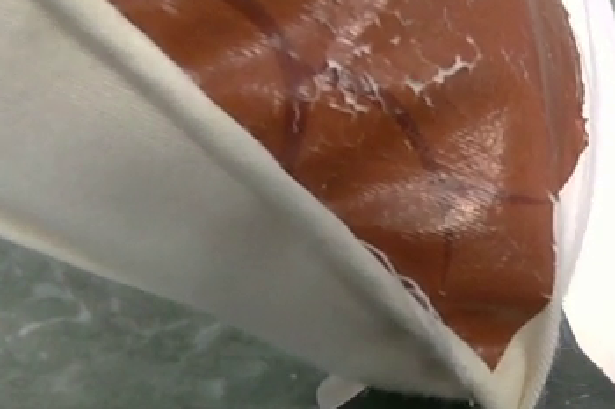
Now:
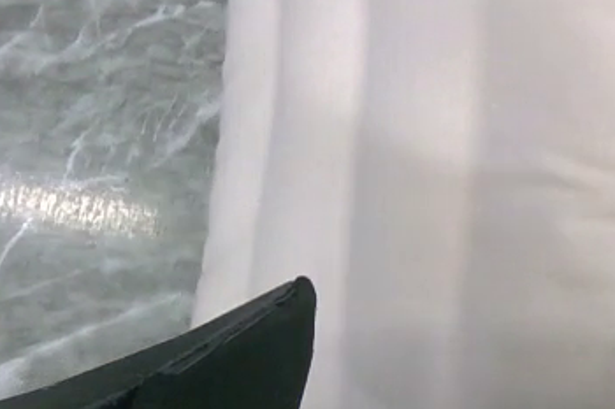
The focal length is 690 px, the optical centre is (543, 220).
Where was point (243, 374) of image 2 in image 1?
on the gripper
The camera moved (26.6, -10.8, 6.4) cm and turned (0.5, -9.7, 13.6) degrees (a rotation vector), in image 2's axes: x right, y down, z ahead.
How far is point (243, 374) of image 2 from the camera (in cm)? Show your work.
Match in image 1: it moves with the camera, so can't triangulate
Estimated depth ≈ 11.3 cm
